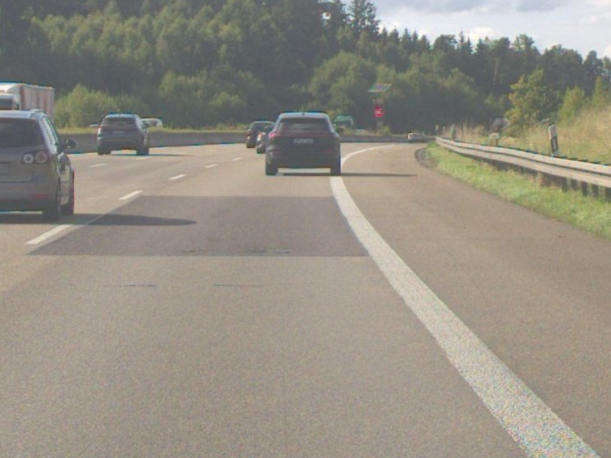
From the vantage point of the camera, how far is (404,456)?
12.8 m

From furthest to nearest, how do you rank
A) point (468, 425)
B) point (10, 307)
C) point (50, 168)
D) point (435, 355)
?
point (50, 168) → point (10, 307) → point (435, 355) → point (468, 425)

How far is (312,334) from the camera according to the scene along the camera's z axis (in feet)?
64.2

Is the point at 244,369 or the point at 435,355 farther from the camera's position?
the point at 435,355

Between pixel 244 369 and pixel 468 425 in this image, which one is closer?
pixel 468 425

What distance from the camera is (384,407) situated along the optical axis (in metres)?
15.0

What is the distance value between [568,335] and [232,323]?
2.47 m

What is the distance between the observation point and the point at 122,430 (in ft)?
45.0

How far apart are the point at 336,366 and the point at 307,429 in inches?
142

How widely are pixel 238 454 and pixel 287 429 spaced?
0.97m

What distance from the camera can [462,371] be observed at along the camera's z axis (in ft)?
54.0

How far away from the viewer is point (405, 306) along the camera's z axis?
73.8 feet

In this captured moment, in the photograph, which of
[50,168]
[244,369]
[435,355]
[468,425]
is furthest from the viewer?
[50,168]

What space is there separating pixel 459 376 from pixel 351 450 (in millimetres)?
3766

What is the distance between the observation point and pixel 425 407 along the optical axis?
14.9 m

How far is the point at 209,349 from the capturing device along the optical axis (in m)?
18.4

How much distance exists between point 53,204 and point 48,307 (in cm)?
1523

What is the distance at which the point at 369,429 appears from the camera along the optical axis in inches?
547

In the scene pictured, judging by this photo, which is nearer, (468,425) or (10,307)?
(468,425)

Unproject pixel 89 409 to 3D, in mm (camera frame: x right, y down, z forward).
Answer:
(-1110, 923, 14675)

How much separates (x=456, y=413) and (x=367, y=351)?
3.85 metres

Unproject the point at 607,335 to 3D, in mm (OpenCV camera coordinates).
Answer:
(2080, 726, 19678)

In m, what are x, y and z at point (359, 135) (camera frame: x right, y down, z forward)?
(1.35, -2.35, 71.61)
